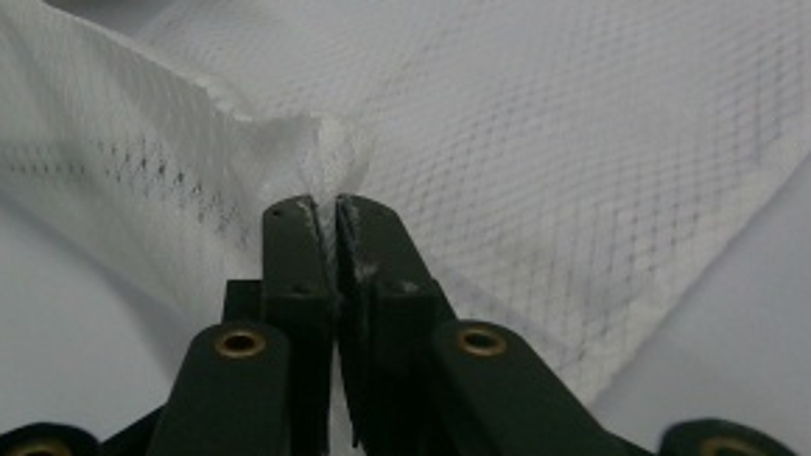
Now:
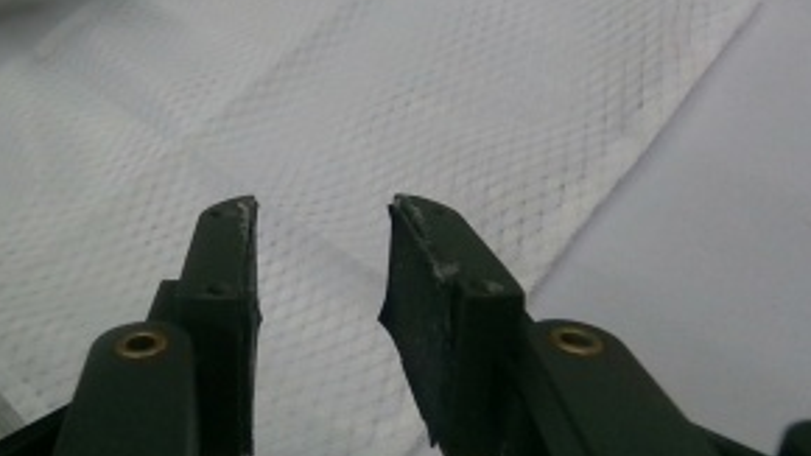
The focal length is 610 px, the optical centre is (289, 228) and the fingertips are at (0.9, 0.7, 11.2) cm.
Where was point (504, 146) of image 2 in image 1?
[631, 171]
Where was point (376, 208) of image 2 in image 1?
[496, 226]
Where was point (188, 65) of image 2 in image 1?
[289, 67]
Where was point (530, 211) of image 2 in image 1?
[661, 239]
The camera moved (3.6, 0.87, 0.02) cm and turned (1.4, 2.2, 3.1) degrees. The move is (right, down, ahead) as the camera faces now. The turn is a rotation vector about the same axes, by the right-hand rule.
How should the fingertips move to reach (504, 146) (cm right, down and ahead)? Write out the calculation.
Same point in image 1: (631, 171)
Lens distortion: small
Corrected for the turn = (631, 171) rotated by (-1.4, -2.2, -3.1) degrees = (597, 170)
Parallax in x = 597 - 504 = 93 px
Pixels from centre = 597 - 289 = 308 px
Depth = (focal length * move right - pixels from centre * move ahead) / parallax = (610 * 3.6 - 308 * 0.02) / 93 = (2196 - 6.16) / 93 = 2189.84 / 93 = 23.5 cm
Right of the camera = (x - centre x) * depth / focal length = (504 - 289) * 23.5 / 610 = 8.3 cm
Down from the camera = (y - centre y) * depth / focal length = (146 - 228) * 23.5 / 610 = -3.2 cm
From the fingertips = (right, down, depth) - fingertips = (8.3, -3.2, 23.5) - (0.9, 0.7, 11.2) = (7.4, -3.9, 12.3) cm
Between the fingers? no
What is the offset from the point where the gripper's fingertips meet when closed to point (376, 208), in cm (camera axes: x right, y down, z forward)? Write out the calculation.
Same point in image 1: (496, 226)
Lens distortion: small
Corrected for the turn = (496, 226) rotated by (-1.4, -2.2, -3.1) degrees = (470, 230)
Parallax in x = 470 - 376 = 94 px
Pixels from centre = 470 - 289 = 181 px
Depth = (focal length * move right - pixels from centre * move ahead) / parallax = (610 * 3.6 - 181 * 0.02) / 94 = (2196 - 3.62) / 94 = 2192.38 / 94 = 23.3 cm
Right of the camera = (x - centre x) * depth / focal length = (376 - 289) * 23.3 / 610 = 3.3 cm
Down from the camera = (y - centre y) * depth / focal length = (208 - 228) * 23.3 / 610 = -0.8 cm
From the fingertips = (right, down, depth) - fingertips = (3.3, -0.8, 23.3) - (0.9, 0.7, 11.2) = (2.4, -1.5, 12.1) cm
Between the fingers? no
